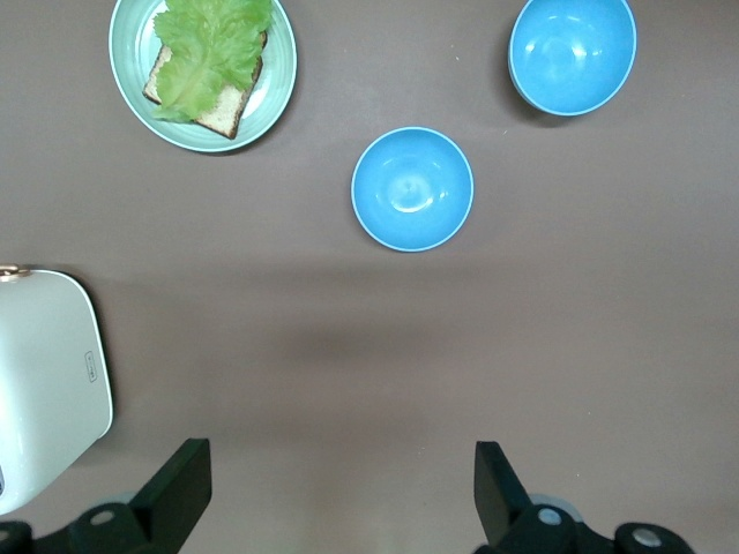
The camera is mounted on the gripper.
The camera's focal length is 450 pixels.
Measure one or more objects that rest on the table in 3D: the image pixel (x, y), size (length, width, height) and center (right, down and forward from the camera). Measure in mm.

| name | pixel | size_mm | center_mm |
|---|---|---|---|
| blue bowl | [412, 187] | [134, 131, 48] | [47, -101, 521] |

